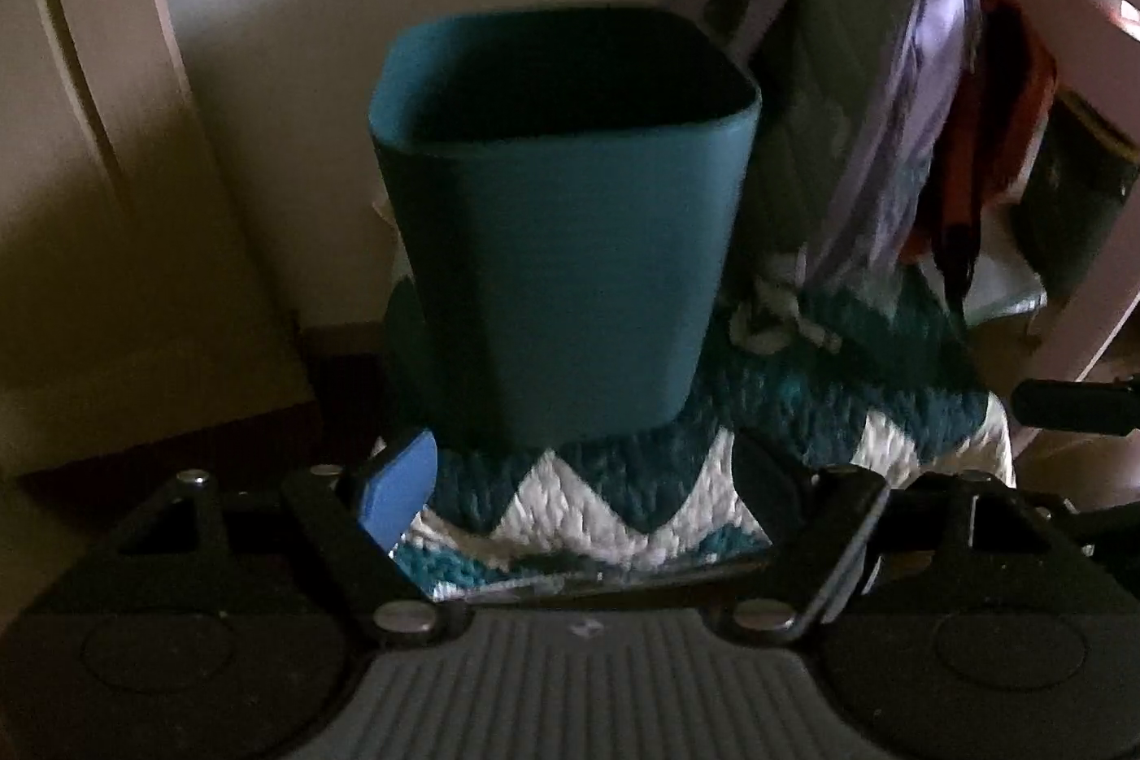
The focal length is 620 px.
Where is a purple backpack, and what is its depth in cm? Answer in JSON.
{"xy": [860, 92], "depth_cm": 42.7}
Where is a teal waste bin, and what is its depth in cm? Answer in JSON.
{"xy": [567, 230], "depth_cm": 31.3}
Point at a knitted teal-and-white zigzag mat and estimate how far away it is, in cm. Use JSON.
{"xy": [615, 505], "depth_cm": 45.8}
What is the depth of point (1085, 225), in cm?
71.0
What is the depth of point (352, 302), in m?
0.935
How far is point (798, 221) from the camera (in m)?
0.507
